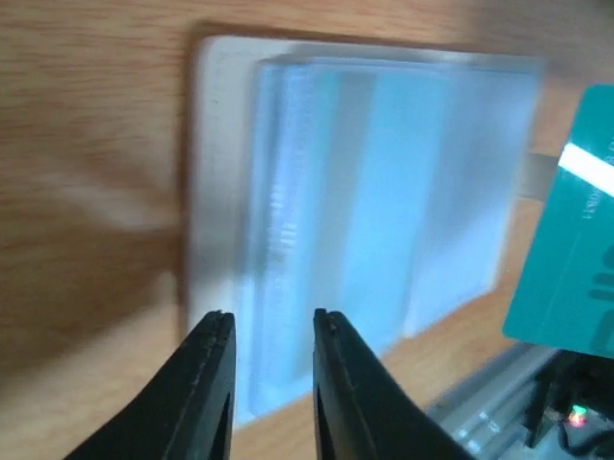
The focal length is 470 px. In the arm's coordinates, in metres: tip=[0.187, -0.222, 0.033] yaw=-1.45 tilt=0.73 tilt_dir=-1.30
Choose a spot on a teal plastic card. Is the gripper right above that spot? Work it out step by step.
Teal plastic card: pixel (584, 296)
Where the gripper would land: (223, 296)
Offset right in the image: about 0.098 m
Offset up in the image: about -0.019 m
Image right, in the arm's axes = (cos(yaw), sin(yaw)) = (cos(-1.45), sin(-1.45)) = (0.121, -0.993)
Image up, in the arm's axes = (-sin(yaw), cos(yaw)) = (0.993, 0.121)
Move = offset right * image right + offset up * image up = 0.098 * (0.121, -0.993) + (-0.019) * (0.993, 0.121) = (-0.007, -0.100) m
Goal = tip + move = (0.187, -0.222) + (-0.007, -0.100) = (0.180, -0.322) m
Length of the move = sqrt((-0.007)^2 + (-0.100)^2) = 0.100 m
Lined up (within 0.02 m)? 0.100 >= 0.02, so no
